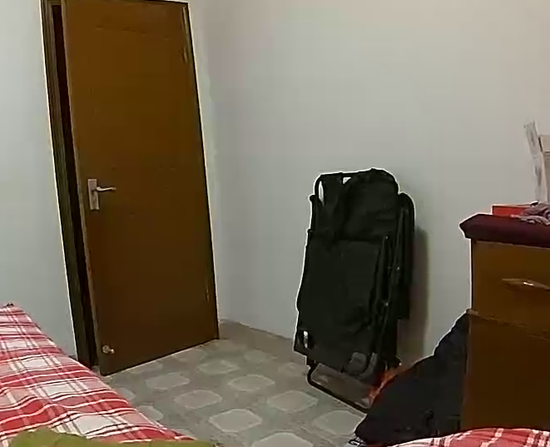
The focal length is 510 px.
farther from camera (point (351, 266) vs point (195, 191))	Point (195, 191).
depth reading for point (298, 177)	2.43 m.
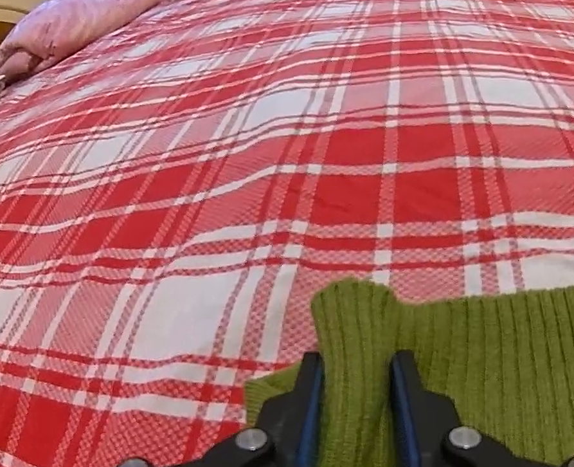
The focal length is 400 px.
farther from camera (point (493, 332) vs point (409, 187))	Point (409, 187).
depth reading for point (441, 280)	0.14 m.
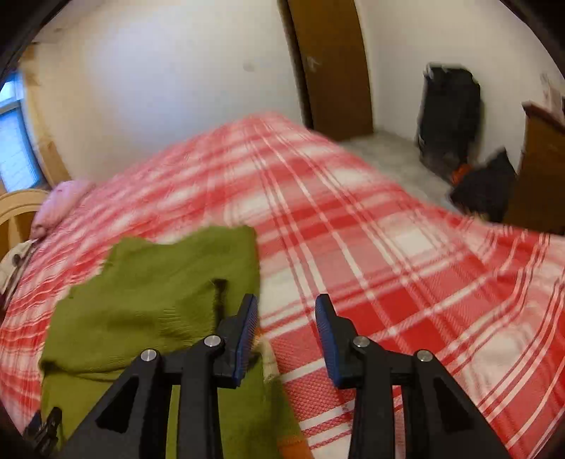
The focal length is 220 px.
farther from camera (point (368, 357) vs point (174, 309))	Point (174, 309).
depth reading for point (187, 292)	0.20 m.
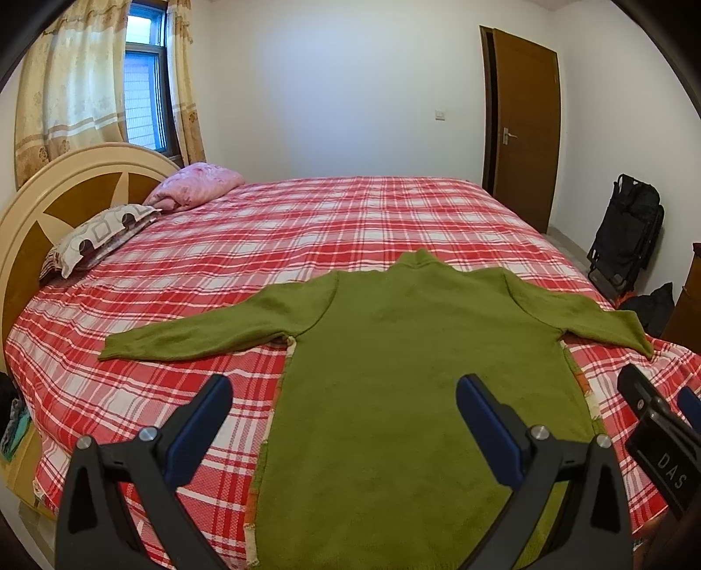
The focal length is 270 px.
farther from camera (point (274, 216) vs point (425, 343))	Point (274, 216).
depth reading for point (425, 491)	0.19 m.
